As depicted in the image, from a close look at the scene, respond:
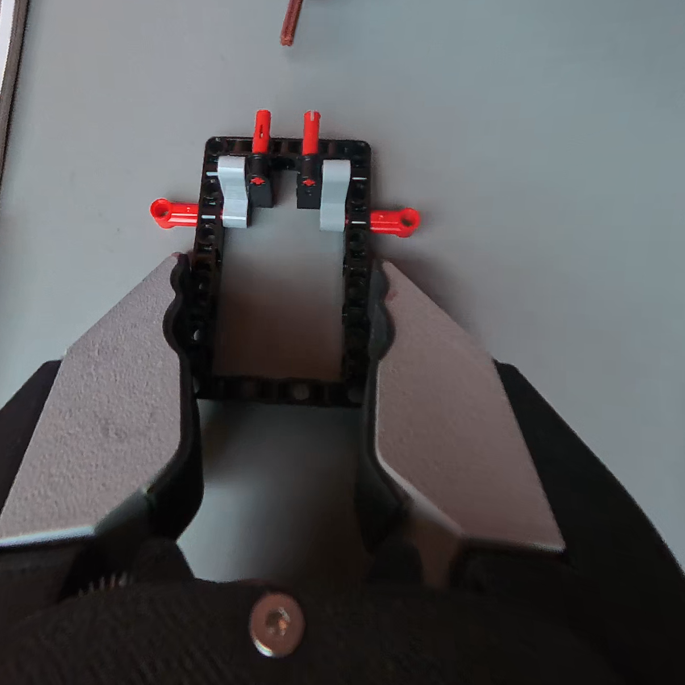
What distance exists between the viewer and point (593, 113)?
0.178 meters

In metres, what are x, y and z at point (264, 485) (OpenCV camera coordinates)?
(-0.025, 0.042, 0.139)

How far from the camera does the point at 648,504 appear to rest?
0.157 m

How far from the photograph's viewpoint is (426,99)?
0.168m

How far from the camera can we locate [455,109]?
0.555 ft

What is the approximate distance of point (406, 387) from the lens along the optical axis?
8.9 cm

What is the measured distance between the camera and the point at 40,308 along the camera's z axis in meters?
0.135

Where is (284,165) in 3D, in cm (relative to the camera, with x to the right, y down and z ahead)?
(-2.1, -6.0, 14.7)

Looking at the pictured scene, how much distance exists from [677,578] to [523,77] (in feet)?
0.562

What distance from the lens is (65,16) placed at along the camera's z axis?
0.495 ft

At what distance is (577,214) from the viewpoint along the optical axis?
0.170 m

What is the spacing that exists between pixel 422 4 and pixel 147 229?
138 mm

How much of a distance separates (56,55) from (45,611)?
0.184m

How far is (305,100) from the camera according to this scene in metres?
0.161

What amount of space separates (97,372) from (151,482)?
29 mm

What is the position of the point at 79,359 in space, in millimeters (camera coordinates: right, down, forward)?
(-54, 3, 86)
